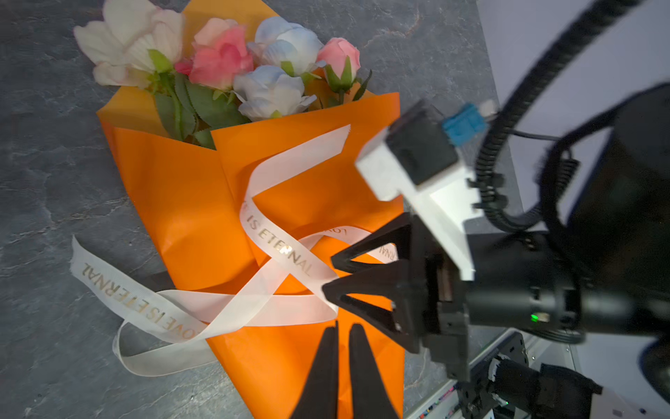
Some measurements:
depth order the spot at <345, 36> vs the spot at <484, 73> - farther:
spot at <484, 73>
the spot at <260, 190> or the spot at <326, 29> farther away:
spot at <326, 29>
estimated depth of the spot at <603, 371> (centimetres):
55.1
